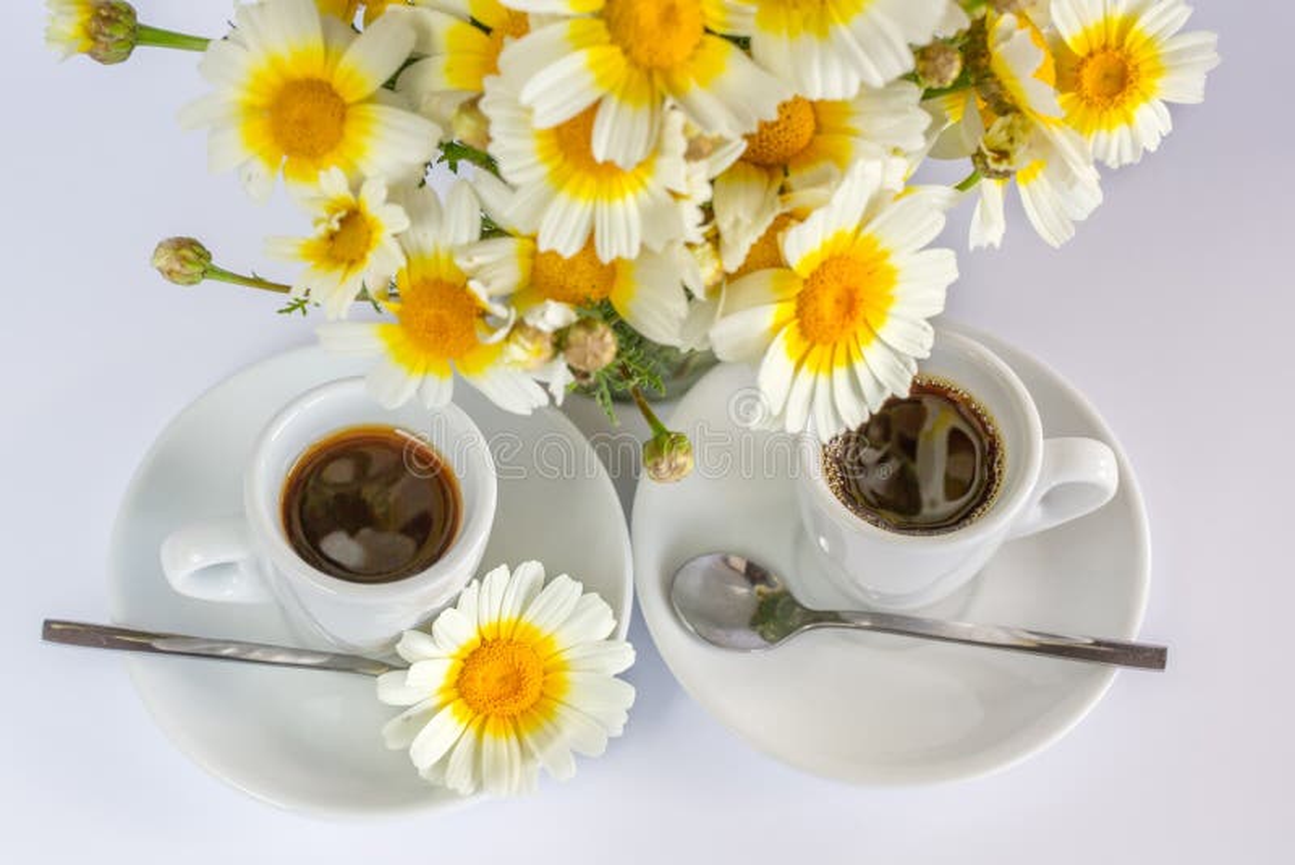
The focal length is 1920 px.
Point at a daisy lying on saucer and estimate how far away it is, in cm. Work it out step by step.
Location: (510, 682)
Endpoints: (390, 747), (614, 624)
Size in pixels = sqrt((614 - 390)^2 + (747 - 624)^2) = 256 px
Actual size: about 5.4 cm
Depth = focal length * actual size / size in pixels = 1920 * 5.4 / 256 = 40.5 cm
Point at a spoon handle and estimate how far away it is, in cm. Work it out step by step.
Location: (206, 648)
Endpoints: (41, 632), (394, 668)
Size in pixels = sqrt((394 - 41)^2 + (668 - 632)^2) = 355 px
Actual size: about 8.0 cm
Depth = focal length * actual size / size in pixels = 1920 * 8.0 / 355 = 43.3 cm
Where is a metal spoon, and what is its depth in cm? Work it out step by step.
Location: (777, 616)
Endpoints: (670, 592), (1161, 660)
Size in pixels = sqrt((1161 - 670)^2 + (660 - 592)^2) = 496 px
Actual size: about 11.4 cm
Depth = focal length * actual size / size in pixels = 1920 * 11.4 / 496 = 44.1 cm
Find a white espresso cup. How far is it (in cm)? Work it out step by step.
Location: (305, 587)
Endpoints: (172, 587), (492, 467)
Size in pixels = sqrt((492 - 172)^2 + (587 - 467)^2) = 342 px
Actual size: about 7.2 cm
Depth = focal length * actual size / size in pixels = 1920 * 7.2 / 342 = 40.4 cm
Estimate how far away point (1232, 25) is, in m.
0.525
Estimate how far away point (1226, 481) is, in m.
0.483
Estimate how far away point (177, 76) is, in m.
0.519
